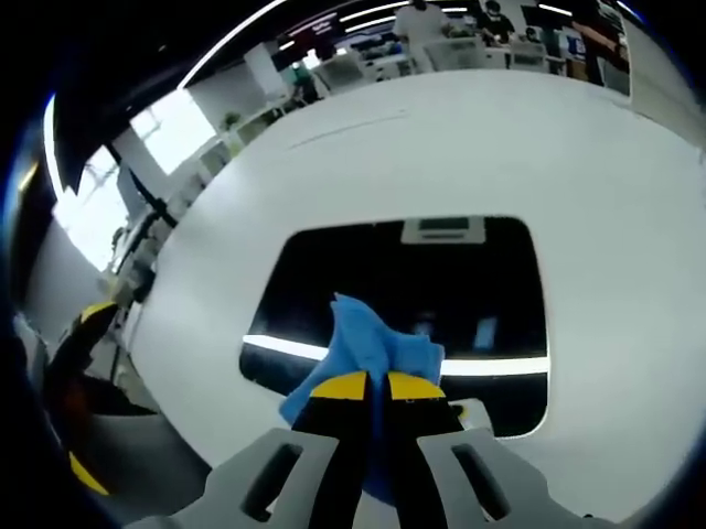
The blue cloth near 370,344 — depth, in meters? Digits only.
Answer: 0.116
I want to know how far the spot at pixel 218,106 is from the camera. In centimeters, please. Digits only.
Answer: 334.2
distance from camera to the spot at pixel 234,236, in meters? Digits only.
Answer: 0.315
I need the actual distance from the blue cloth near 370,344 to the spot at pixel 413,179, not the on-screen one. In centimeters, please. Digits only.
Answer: 19.1
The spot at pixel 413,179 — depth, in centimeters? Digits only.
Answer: 23.9
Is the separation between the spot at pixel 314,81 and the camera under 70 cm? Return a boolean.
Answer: False
